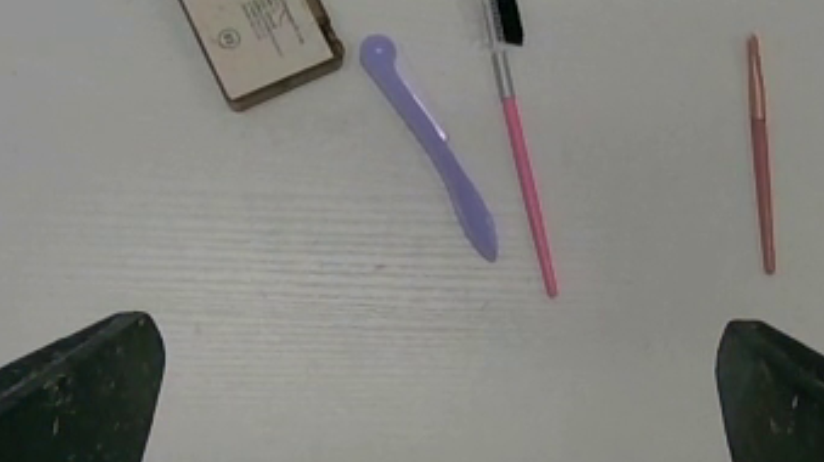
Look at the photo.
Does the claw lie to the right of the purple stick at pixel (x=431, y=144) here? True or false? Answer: True.
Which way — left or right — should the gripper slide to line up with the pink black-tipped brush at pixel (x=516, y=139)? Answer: Right.
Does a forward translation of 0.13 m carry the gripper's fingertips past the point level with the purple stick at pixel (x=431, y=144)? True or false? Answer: False.
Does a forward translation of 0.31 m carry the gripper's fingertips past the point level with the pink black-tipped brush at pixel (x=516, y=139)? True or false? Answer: True.
